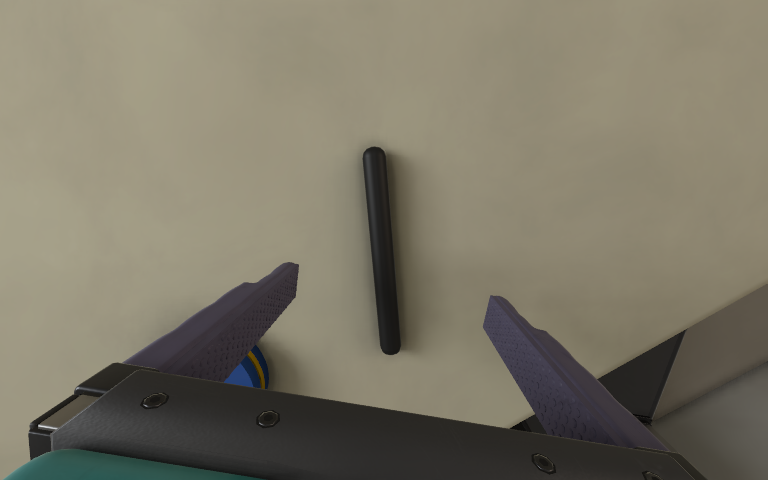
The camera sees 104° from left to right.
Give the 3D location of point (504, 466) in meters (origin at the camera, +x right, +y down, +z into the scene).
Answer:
(0.024, 0.046, 0.061)

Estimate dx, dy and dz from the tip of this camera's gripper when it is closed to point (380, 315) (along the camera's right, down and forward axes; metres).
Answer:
(-0.008, 0.023, 0.039)

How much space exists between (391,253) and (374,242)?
16 mm

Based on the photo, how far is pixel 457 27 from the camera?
0.217m

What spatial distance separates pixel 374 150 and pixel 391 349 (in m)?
0.158

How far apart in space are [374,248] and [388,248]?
1.1cm

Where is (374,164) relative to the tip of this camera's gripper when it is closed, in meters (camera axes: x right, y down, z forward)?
(-0.012, -0.093, 0.015)

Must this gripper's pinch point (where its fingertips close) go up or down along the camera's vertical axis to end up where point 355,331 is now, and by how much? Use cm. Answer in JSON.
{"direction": "down", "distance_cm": 4.2}

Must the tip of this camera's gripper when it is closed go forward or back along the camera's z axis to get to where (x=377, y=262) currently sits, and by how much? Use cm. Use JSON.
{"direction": "forward", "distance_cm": 3.0}

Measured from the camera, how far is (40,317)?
0.892ft

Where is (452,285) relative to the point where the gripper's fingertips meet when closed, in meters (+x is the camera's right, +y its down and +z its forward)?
(0.052, 0.000, 0.049)

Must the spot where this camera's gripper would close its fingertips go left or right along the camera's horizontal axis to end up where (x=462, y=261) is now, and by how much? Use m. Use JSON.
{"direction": "right", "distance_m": 0.060}

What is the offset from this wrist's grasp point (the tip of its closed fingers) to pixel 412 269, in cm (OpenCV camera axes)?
(1.8, -1.3, 4.8)

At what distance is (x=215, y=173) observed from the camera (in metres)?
0.242

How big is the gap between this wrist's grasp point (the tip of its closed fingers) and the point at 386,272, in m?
0.033

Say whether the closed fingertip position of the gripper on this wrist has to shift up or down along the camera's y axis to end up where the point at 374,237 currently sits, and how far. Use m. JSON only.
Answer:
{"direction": "up", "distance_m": 0.040}

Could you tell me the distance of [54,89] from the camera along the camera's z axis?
9.20 inches

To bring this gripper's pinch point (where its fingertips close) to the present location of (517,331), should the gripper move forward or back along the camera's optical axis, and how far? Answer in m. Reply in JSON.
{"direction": "back", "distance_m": 0.048}

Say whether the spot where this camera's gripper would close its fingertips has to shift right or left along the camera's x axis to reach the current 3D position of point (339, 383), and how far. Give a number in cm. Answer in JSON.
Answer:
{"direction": "left", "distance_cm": 4.6}

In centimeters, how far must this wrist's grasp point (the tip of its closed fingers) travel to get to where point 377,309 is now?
4.6
